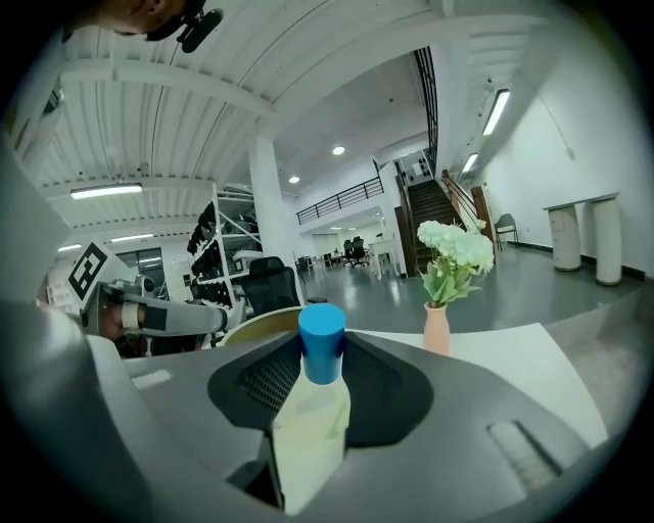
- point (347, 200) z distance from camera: 19.7ft
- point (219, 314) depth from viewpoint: 0.4ft
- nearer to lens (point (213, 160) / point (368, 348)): Point (368, 348)
